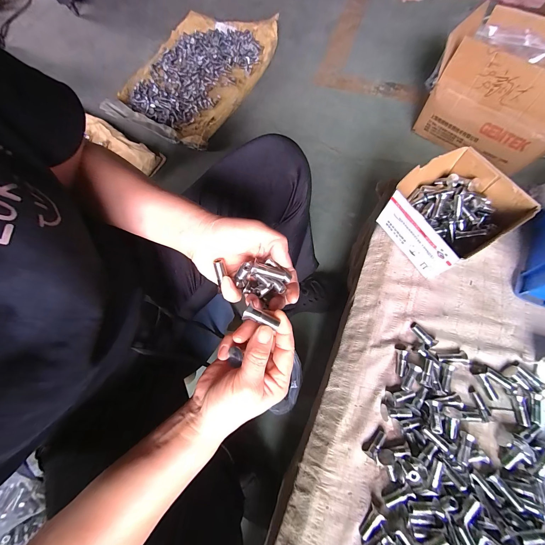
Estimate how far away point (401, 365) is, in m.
0.346
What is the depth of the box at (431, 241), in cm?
39.2
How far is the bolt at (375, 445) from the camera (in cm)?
32.0
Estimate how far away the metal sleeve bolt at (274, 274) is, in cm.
26.2
